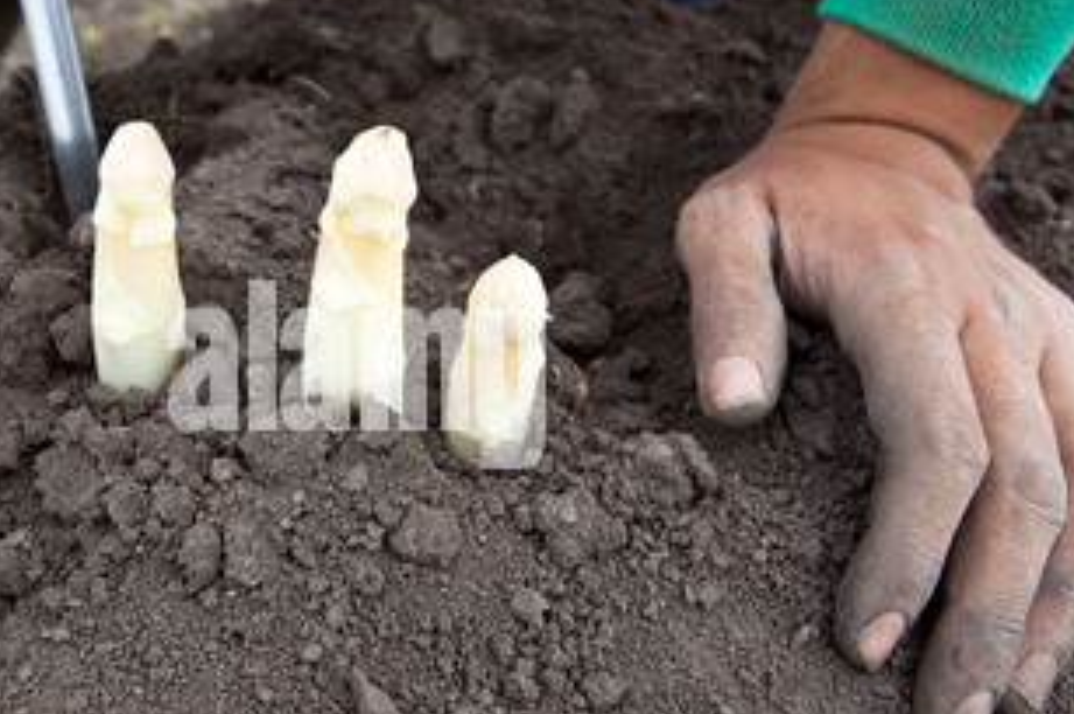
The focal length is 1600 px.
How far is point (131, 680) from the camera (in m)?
0.399
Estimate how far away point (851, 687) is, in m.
0.419
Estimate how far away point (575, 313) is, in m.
0.502
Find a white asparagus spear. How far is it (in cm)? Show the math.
Position in the image: (362, 278)
Opposite edges: (351, 404), (379, 127)
Apparent size = √((379 - 351)² + (404 - 127)²) = 278 px
Real size ≈ 7.0 cm
Distance = focal length × real size / apparent size = 1600 × 7.0 / 278 = 40.3 cm
